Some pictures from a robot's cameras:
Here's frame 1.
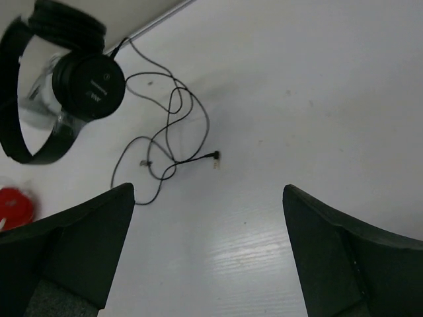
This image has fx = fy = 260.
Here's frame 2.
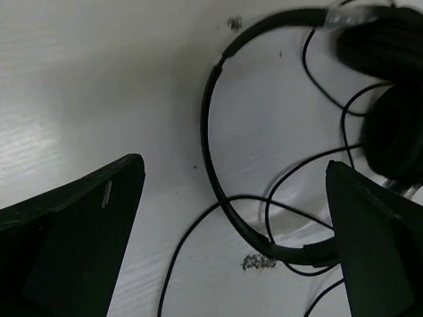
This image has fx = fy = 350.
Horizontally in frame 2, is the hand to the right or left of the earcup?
Left
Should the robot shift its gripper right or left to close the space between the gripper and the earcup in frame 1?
Left
